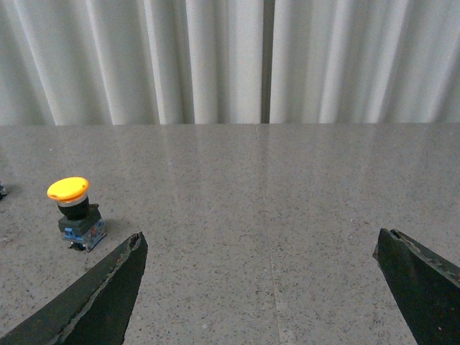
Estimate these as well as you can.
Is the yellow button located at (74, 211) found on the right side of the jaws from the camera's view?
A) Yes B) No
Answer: B
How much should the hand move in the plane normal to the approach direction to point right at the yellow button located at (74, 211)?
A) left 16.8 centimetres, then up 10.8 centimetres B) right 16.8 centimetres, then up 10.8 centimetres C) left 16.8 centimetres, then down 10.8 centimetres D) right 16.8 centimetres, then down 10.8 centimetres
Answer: C
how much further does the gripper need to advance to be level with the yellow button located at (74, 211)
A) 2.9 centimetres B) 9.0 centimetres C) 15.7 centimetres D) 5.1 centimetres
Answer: C
